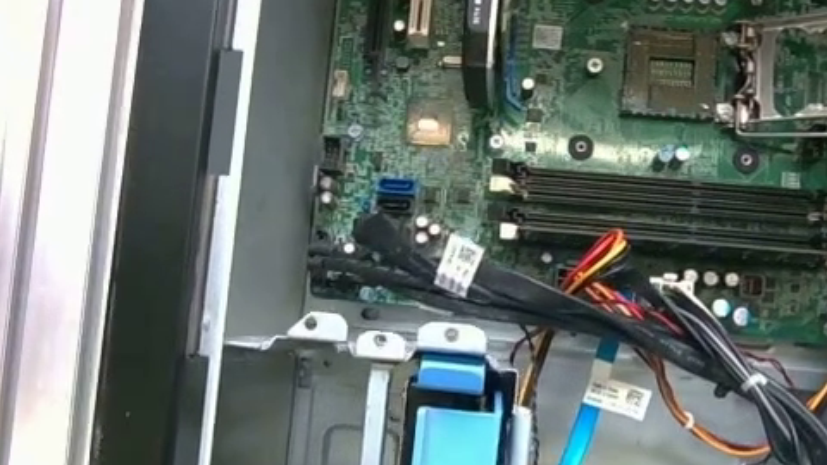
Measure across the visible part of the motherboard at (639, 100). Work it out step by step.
Physical span ≈ 21.4 cm
Opposite edges: (330, 75), (809, 114)
Span in the image = √((809 − 330)² + (114 − 75)²) = 481 px
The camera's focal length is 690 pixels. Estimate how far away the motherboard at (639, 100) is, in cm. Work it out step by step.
Depth = focal length × physical span / span in the image = 690 × 21.4 / 481 = 30.7 cm
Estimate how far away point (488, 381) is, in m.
0.18
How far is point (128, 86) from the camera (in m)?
0.35
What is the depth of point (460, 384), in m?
0.17
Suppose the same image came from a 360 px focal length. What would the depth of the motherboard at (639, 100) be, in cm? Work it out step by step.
Depth = focal length × physical span / span in the image = 360 × 21.4 / 481 = 16.0 cm
